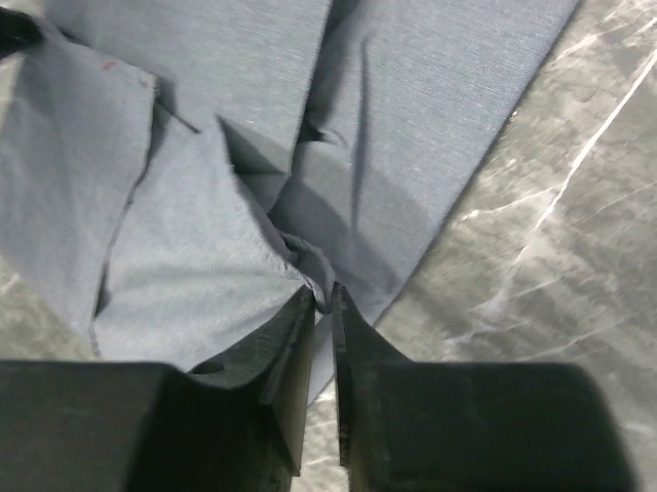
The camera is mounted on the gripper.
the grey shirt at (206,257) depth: 17.3 cm.
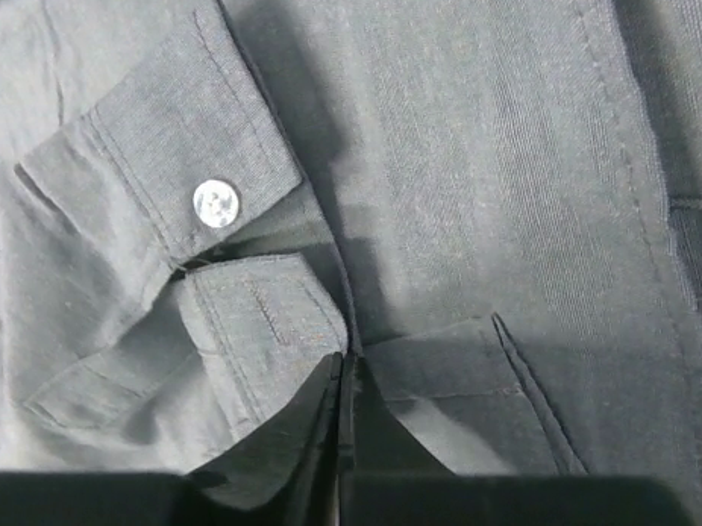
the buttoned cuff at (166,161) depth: 15.0 cm.
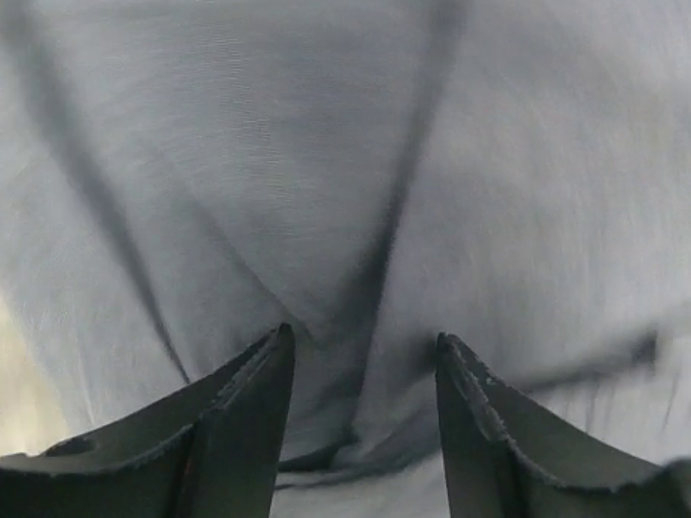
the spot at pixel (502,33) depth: 13.6 cm.
